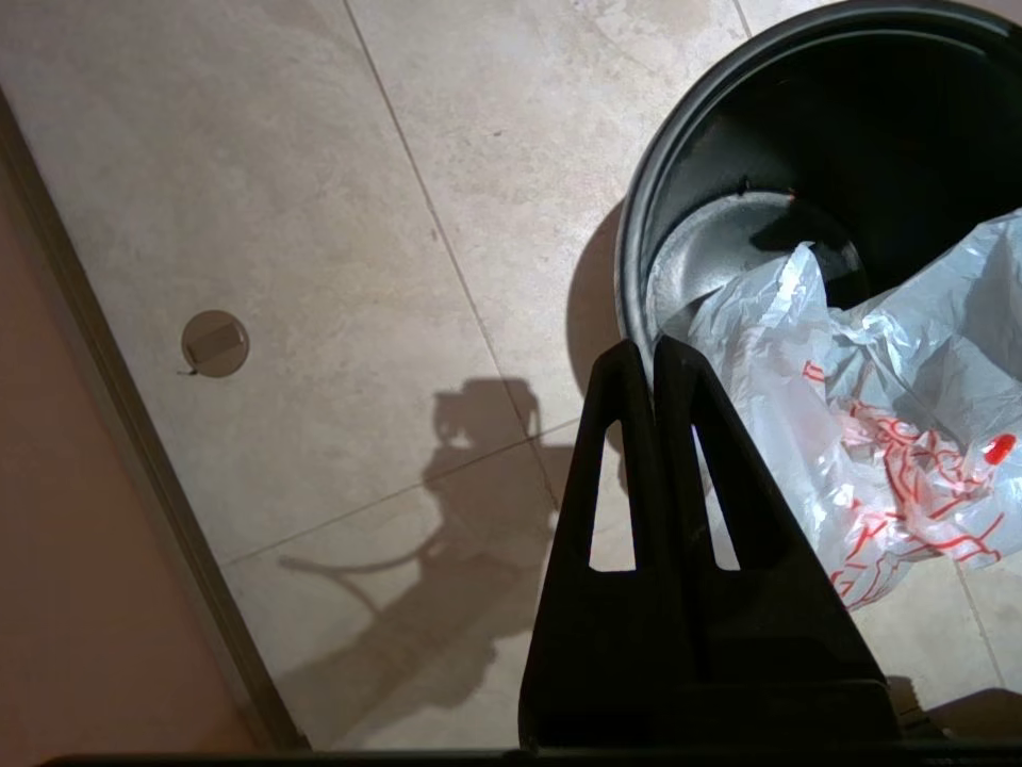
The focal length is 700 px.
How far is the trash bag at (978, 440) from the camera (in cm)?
37.7
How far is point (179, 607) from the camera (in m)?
0.568
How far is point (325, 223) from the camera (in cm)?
58.8
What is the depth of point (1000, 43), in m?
0.322
